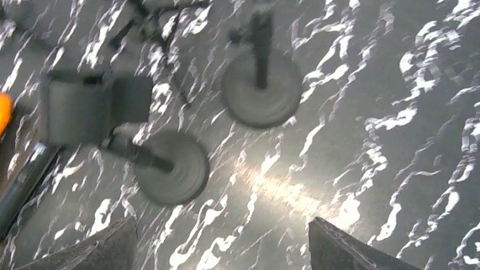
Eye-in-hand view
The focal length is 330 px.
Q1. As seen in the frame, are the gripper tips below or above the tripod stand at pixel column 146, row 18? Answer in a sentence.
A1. The gripper tips appear below the tripod stand at pixel column 146, row 18 in the frame.

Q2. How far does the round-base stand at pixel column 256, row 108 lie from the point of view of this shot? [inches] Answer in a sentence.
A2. The round-base stand at pixel column 256, row 108 has a depth from the camera of 17.8 in.

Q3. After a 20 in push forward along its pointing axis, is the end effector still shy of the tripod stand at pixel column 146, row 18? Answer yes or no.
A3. No

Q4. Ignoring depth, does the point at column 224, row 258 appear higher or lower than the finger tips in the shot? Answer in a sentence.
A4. The point at column 224, row 258 is lower in the shot.

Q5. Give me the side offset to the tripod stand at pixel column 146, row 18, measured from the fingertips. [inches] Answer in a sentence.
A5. The left/right displacement of the tripod stand at pixel column 146, row 18 relative to the tool tip is 3.7 in to the left.

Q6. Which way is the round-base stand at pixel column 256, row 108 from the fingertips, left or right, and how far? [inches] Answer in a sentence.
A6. The TCP must translate sideways to align with the round-base stand at pixel column 256, row 108, by 1.8 in to the right.

